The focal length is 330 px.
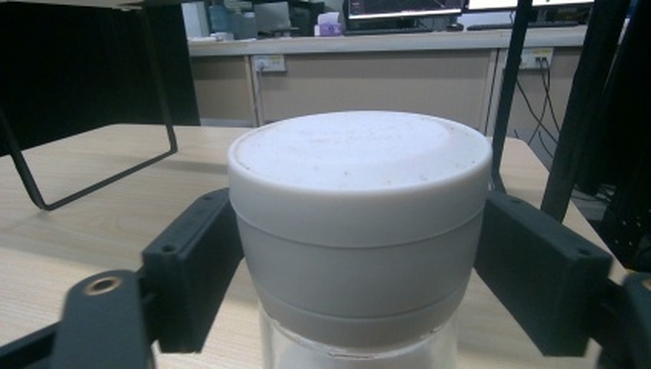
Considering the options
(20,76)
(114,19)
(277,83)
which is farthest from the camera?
(277,83)

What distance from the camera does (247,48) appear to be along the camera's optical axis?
5.635 feet

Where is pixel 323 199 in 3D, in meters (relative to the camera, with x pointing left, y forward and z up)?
(0.000, 0.058, -0.002)

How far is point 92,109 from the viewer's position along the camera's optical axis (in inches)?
56.81

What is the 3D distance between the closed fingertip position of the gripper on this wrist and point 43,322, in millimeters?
216

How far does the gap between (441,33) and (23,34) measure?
5.244 feet

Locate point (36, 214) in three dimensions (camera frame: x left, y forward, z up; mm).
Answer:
(293, 337, -30)

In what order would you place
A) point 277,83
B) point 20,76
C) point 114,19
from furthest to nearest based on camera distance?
1. point 277,83
2. point 114,19
3. point 20,76

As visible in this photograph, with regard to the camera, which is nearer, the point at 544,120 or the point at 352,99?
the point at 544,120

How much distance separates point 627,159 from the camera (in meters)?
1.081

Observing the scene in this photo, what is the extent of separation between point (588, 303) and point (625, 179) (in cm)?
137.5

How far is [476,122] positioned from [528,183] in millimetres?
1293

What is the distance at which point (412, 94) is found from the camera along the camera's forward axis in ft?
5.140

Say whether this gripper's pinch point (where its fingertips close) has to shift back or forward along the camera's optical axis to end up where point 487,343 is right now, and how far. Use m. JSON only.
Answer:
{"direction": "forward", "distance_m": 0.063}

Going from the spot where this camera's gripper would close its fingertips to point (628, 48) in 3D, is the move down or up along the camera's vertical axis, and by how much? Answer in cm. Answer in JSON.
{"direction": "up", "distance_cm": 40.2}

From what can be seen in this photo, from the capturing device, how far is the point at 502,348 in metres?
0.173

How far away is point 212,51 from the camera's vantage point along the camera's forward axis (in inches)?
69.70

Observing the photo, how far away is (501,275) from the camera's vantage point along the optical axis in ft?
0.283

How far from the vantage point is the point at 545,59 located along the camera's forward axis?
131.7 centimetres

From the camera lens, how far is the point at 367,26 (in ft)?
6.112

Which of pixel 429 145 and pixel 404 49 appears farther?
pixel 404 49

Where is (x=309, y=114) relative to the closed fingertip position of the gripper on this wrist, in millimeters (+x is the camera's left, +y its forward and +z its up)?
(92, 1689, 385)

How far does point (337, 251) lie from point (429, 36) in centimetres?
157.0

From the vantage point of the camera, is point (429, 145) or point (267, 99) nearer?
point (429, 145)

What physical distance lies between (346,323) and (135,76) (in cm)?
180.0

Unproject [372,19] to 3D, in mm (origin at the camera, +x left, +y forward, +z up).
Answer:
(-260, 1824, 907)

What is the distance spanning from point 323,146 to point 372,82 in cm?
162.5
